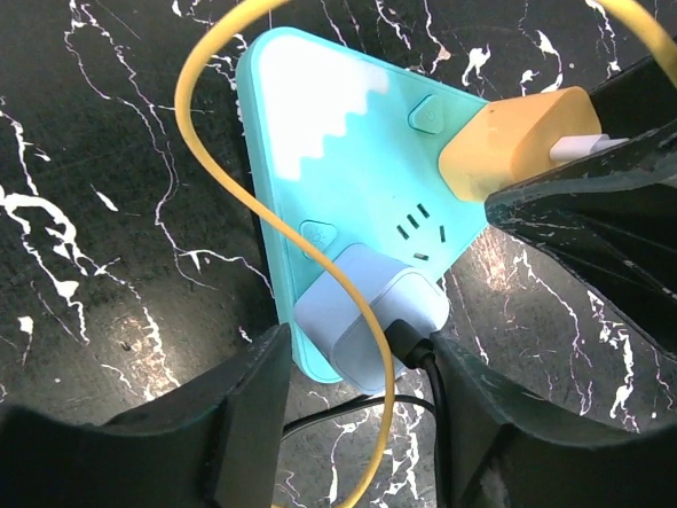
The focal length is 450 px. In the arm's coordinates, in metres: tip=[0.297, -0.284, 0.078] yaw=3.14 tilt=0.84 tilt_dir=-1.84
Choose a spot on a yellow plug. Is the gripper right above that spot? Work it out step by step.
Yellow plug: at (500, 149)
Where the gripper would land: (362, 337)
Offset right in the image ≈ 0.049 m
Offset up in the image ≈ 0.065 m
Image right, in the arm's axes = (cos(yaw), sin(yaw)) = (cos(3.14), sin(3.14)) = (-1.000, 0.002)
Image up, in the arm's axes = (-sin(yaw), cos(yaw)) = (-0.002, -1.000)
Move = offset right × image right + offset up × image up = 0.049 × (-1.000, 0.002) + 0.065 × (-0.002, -1.000) = (-0.049, -0.065) m
New position = tip + move = (0.297, -0.284) + (-0.049, -0.065) = (0.248, -0.349) m
Length of the move = √((-0.049)² + (-0.065)²) = 0.081 m
Lined up (within 0.02 m)? 0.081 ≥ 0.02, so no
